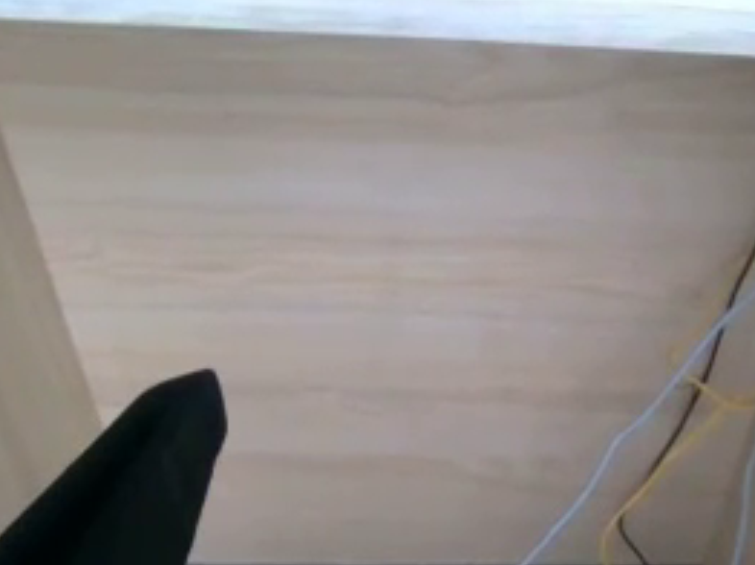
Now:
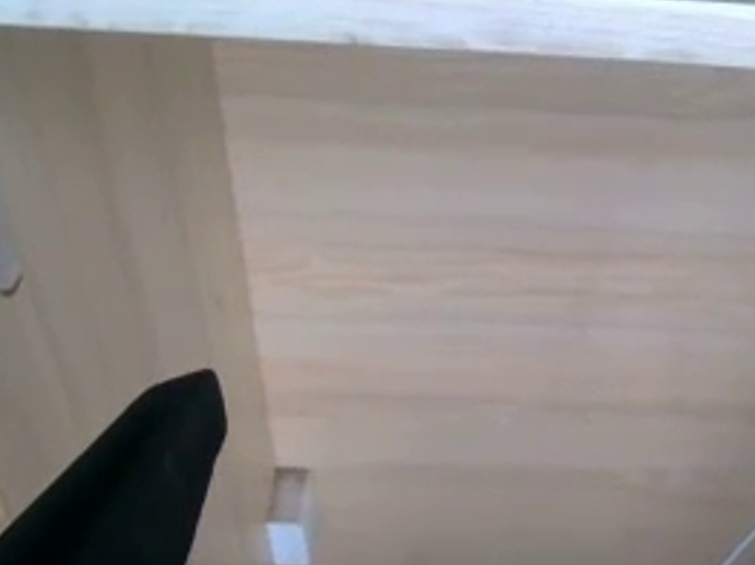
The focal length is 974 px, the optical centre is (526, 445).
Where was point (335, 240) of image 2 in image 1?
[127, 227]
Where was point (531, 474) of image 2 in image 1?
[369, 462]
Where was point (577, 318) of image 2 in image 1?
[385, 304]
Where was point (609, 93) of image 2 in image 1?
[373, 77]
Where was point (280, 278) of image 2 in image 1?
[79, 264]
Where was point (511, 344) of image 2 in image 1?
[323, 331]
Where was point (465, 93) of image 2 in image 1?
[227, 78]
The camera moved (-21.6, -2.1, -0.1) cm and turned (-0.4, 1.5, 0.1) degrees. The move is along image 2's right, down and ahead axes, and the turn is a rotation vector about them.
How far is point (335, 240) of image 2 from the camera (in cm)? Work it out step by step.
Match in image 1: (127, 227)
Lens distortion: small
Without the rotation = (127, 227) rotated by (0.4, -1.5, -0.1) degrees = (96, 218)
Parallax in x = 96 - 335 = -239 px
Pixels from centre = 96 - 526 = -430 px
Depth = (focal length * move right - pixels from centre * move ahead) / parallax = (974 * (-21.6) - (-430) * (-0.1)) / (-239) = (-21038.4 - 43) / (-239) = -21081.4 / (-239) = 88.2 cm
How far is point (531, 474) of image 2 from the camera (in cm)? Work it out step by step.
Match in image 1: (369, 462)
Lens distortion: small
Without the rotation = (369, 462) rotated by (0.4, -1.5, -0.1) degrees = (343, 456)
Parallax in x = 343 - 531 = -188 px
Pixels from centre = 343 - 526 = -183 px
Depth = (focal length * move right - pixels from centre * move ahead) / parallax = (974 * (-21.6) - (-183) * (-0.1)) / (-188) = (-21038.4 - 18.3) / (-188) = -21056.7 / (-188) = 112.0 cm
